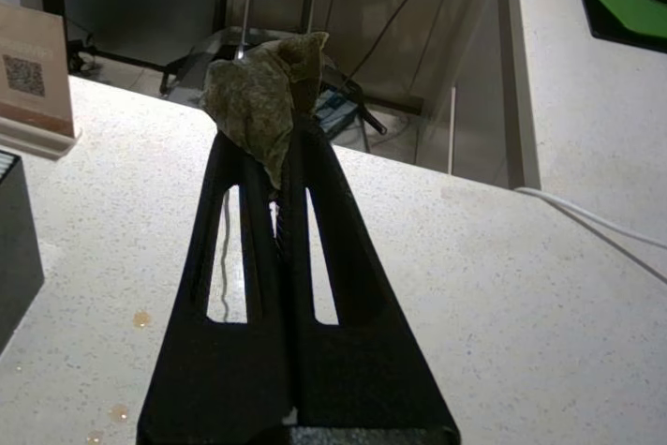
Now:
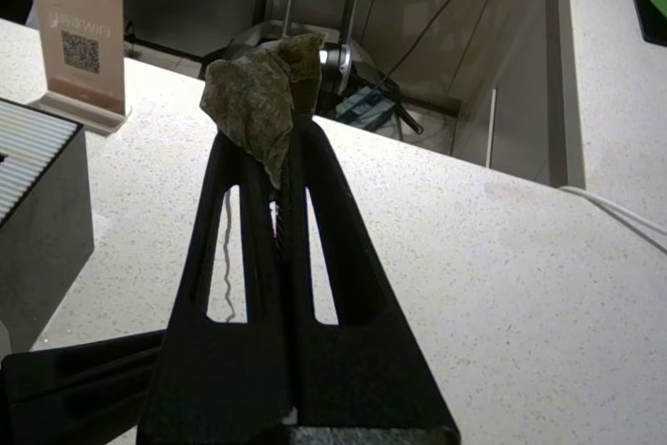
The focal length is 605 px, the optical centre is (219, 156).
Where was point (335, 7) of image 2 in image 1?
[293, 12]
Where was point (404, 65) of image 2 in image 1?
[365, 66]
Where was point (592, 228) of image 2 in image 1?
[548, 229]
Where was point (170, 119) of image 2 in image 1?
[122, 139]
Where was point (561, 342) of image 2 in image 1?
[521, 348]
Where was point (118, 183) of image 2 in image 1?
[69, 209]
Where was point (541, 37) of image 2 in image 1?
[494, 36]
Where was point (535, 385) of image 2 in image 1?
[497, 395]
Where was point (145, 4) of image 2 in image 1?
[102, 16]
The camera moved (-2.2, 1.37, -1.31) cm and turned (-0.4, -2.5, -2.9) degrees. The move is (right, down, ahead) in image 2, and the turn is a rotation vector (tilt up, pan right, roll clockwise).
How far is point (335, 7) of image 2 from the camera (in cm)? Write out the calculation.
Match in image 1: (293, 12)
Lens distortion: small
Without the rotation = (293, 12) rotated by (0.4, 2.5, 2.9) degrees = (327, 11)
Shift in x = 327 − 335 = -8 px, too small to triangulate
Depth ≈ 156.1 cm
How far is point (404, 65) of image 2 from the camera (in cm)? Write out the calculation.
Match in image 1: (365, 66)
Lens distortion: small
Without the rotation = (365, 66) rotated by (0.4, 2.5, 2.9) degrees = (398, 69)
Shift in x = 398 − 404 = -6 px, too small to triangulate
Depth ≈ 174.2 cm
